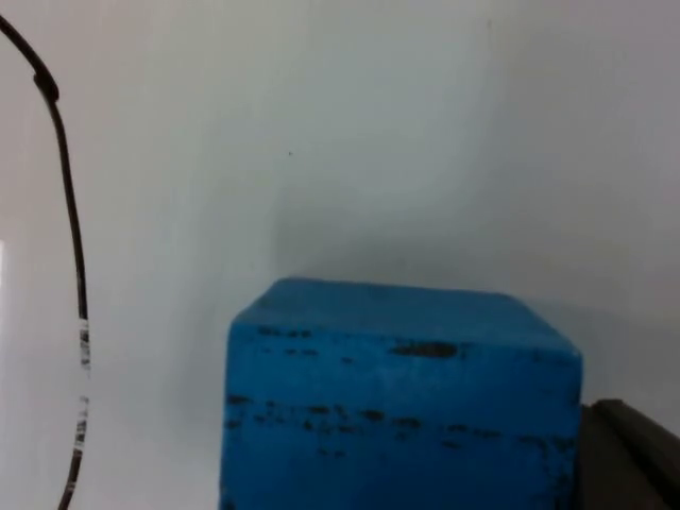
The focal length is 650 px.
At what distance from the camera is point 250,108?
0.144 metres

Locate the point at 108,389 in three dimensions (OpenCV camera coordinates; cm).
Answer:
(-5.4, 2.7, 15.2)

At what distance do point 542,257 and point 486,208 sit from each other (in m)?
0.016

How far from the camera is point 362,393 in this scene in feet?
0.313

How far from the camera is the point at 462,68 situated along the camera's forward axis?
13.9cm

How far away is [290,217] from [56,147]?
0.056m

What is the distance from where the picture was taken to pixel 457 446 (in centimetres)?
9.4

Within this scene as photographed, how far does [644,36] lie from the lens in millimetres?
136

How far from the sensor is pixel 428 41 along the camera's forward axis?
139mm

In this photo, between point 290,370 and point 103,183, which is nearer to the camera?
point 290,370

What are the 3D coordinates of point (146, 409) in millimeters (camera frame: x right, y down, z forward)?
(-45, 32, 152)

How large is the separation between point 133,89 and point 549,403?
0.110 metres

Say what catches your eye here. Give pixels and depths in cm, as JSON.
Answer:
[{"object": "blue cube", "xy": [398, 396], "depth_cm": 9.5}]

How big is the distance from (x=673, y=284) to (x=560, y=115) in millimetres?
43

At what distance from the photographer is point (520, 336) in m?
0.099

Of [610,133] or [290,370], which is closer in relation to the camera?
[290,370]

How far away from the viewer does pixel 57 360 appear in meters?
0.153
